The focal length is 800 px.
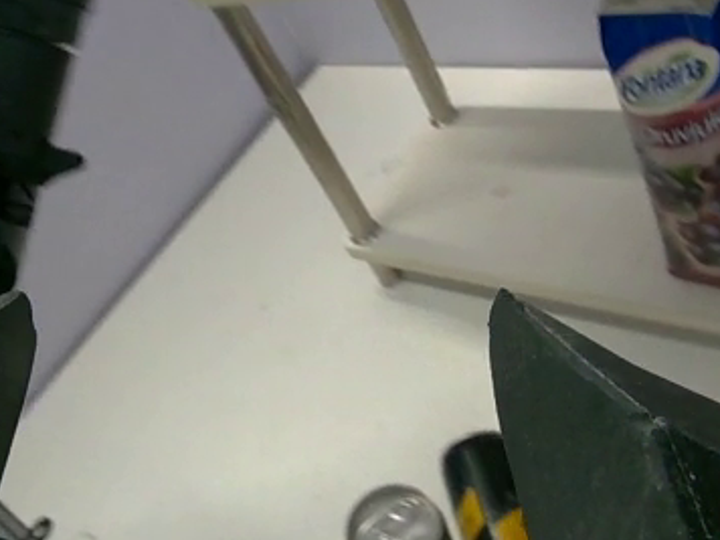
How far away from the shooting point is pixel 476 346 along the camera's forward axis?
2.259 ft

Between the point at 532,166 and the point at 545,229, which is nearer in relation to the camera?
the point at 545,229

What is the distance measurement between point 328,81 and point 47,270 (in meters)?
0.455

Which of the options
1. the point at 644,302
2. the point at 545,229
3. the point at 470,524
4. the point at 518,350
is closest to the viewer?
the point at 518,350

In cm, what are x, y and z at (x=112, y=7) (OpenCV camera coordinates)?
(-28.7, -30.4, 88.0)

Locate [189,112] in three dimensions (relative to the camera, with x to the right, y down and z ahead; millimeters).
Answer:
(-220, -203, 996)

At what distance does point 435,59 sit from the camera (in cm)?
99.2

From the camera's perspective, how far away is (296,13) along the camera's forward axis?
1072mm

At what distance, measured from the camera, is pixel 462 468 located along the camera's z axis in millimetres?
558

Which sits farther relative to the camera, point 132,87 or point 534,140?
point 132,87

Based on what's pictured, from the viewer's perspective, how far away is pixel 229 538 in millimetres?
665

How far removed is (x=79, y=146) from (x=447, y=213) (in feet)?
1.462

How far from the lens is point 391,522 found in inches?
17.51

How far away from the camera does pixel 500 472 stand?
547 mm

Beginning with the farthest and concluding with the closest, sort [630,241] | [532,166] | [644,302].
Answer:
[532,166], [630,241], [644,302]

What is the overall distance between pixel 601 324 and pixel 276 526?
307mm

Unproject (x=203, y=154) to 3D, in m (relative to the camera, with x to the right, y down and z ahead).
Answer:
(-0.207, -0.152, 1.028)

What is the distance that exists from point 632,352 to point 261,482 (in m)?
0.319

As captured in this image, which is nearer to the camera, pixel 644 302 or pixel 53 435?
pixel 644 302

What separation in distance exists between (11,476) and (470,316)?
0.513 metres

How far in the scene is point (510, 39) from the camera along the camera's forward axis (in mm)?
902

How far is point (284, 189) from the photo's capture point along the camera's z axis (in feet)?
3.168

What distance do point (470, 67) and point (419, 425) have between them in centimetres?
48.6
